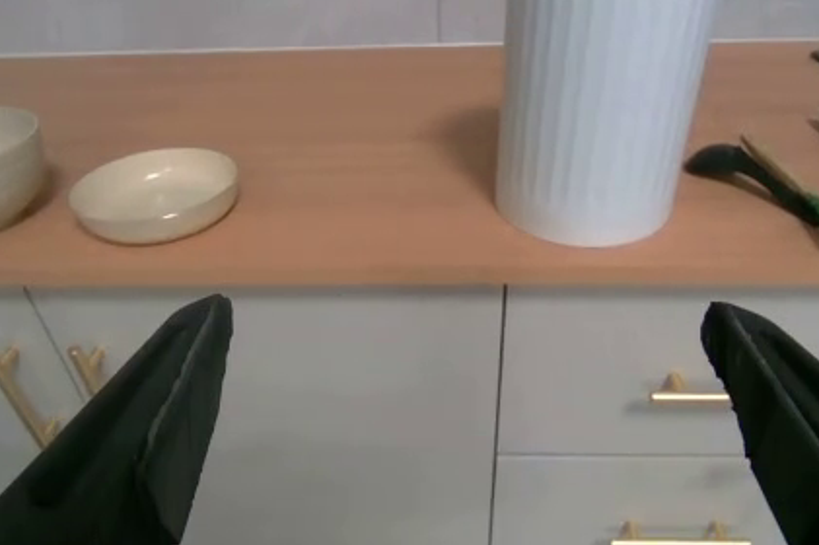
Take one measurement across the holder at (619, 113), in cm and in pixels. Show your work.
Real size ~ 13.3 cm
Edge pixels: (501, 107), (692, 118)
Size in the image = sqrt((692 - 501)**2 + (118 - 107)**2) = 191 px
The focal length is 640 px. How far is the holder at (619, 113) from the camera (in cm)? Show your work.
Distance from the camera = focal length * real size / size in the image = 640 * 13.3 / 191 = 44.6 cm
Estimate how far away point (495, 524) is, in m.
0.70
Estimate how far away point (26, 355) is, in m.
0.57
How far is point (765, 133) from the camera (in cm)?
63.2
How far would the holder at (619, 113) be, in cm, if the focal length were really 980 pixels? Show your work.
Distance from the camera = focal length * real size / size in the image = 980 * 13.3 / 191 = 68.2 cm
